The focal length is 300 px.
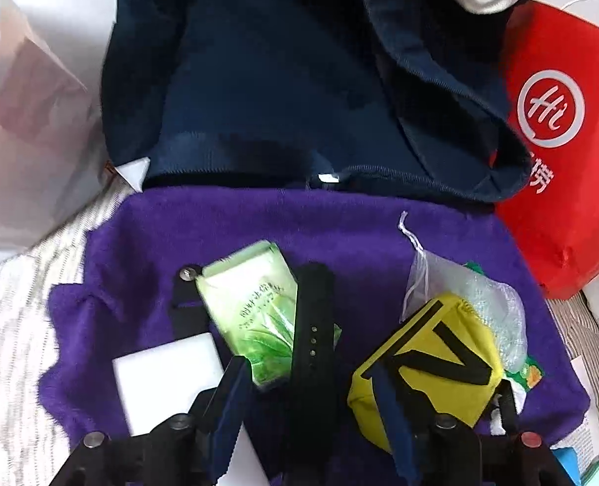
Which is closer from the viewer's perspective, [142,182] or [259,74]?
[142,182]

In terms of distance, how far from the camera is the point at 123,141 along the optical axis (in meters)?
0.208

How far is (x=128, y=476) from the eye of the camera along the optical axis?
0.177ft

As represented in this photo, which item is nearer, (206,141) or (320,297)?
(320,297)

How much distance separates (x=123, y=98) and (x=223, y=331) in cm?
20.3

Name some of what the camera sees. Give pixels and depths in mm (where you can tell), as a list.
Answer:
- black strap (311, 338): 147 mm
- purple towel (365, 239): 234 mm
- green tissue pack (252, 307): 155 mm
- navy fabric bag (268, 68): 227 mm
- clear mesh bag (480, 295)
- white foam block (158, 387): 111 mm

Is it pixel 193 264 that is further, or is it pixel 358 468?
pixel 193 264

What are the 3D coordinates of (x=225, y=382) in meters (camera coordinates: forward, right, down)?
(0.094, -0.026, 0.047)

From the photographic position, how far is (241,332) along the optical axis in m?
0.149

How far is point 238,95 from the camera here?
225 mm

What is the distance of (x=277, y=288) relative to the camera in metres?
0.162

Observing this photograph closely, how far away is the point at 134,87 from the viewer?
0.199 meters

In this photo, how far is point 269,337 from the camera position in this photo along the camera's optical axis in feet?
0.486

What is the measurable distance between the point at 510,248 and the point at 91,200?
1.285 feet

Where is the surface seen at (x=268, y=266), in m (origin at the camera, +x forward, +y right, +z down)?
(0.171, -0.017, 0.013)

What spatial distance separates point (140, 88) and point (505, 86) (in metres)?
0.351

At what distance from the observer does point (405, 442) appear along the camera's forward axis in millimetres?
66

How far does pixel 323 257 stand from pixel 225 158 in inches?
3.87
